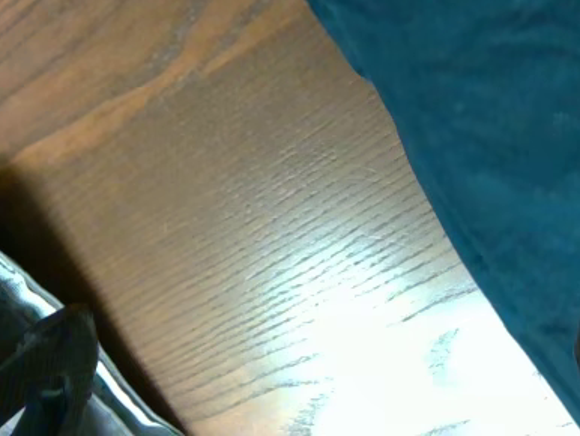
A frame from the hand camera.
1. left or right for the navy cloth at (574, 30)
right
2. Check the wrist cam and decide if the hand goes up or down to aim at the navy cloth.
up
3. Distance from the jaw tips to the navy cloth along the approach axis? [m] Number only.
0.154
